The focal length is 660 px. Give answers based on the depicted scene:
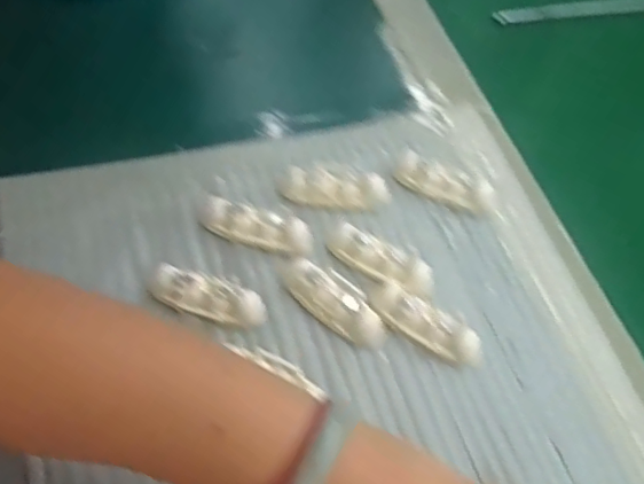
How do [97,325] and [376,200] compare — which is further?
[376,200]

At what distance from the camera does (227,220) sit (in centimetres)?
39.0

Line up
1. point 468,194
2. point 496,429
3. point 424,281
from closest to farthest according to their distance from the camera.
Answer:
point 496,429, point 424,281, point 468,194

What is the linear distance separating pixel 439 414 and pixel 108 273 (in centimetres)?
20.6

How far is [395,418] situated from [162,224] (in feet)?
0.59

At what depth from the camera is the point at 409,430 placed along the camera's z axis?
13.44 inches

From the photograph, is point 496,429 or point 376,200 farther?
point 376,200

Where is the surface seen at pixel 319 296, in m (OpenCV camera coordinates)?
(-0.002, 0.031, 0.366)

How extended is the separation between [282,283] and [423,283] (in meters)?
0.08

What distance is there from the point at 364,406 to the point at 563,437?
105 millimetres

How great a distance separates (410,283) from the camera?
14.95 inches

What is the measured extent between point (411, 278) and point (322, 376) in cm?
7.9

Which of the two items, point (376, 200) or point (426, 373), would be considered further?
point (376, 200)

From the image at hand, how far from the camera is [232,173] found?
1.385 feet

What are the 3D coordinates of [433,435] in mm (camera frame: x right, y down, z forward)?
(58, 101, 342)

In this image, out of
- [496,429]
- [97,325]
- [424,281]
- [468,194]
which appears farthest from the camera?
[468,194]

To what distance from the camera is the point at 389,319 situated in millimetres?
372

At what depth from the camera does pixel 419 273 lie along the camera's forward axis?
38.7 centimetres

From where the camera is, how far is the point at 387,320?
373 mm

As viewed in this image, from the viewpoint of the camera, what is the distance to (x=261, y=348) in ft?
1.16

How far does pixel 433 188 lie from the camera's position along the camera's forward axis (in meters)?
0.43

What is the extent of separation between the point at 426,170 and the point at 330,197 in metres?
0.07

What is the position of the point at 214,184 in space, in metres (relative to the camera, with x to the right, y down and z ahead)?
(-0.068, -0.036, 0.415)
